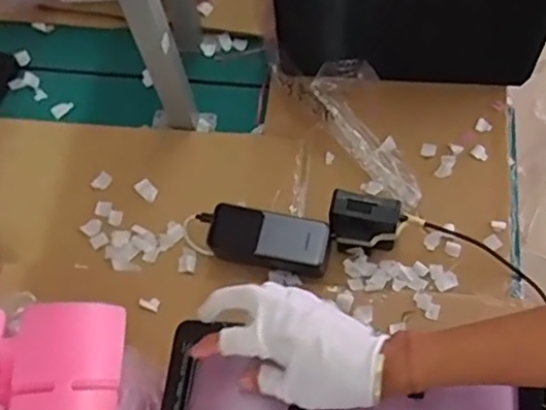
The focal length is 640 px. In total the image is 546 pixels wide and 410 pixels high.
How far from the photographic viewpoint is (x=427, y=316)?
70.2 centimetres

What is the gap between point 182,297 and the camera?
0.746m

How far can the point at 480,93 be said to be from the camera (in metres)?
0.846

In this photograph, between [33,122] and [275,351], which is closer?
[275,351]

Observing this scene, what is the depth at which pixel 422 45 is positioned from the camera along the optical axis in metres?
0.810

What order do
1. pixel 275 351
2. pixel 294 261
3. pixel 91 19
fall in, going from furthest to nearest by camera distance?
pixel 91 19 > pixel 294 261 > pixel 275 351

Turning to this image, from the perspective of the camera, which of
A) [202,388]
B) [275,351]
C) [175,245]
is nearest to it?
[275,351]

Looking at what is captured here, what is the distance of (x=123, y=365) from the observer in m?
0.594

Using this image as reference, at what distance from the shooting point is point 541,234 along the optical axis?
63.19 inches

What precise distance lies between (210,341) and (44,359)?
0.162 meters

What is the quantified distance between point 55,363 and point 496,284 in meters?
0.484

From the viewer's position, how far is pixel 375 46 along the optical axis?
820 millimetres

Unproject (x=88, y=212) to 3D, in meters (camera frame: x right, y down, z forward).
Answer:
(-0.215, 0.012, 0.823)

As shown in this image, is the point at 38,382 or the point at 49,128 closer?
the point at 38,382

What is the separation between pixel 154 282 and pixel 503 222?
16.60 inches

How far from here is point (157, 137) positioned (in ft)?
2.814

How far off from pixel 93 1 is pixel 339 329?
64.7 centimetres

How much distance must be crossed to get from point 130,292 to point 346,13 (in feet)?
1.351

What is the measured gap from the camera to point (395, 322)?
0.704 metres

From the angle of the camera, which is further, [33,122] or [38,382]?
[33,122]

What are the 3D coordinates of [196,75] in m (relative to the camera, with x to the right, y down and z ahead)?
(-0.097, -0.173, 0.928)

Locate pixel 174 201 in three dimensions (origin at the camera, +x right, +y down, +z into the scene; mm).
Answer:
(-112, -1, 808)

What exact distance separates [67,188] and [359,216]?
1.209ft
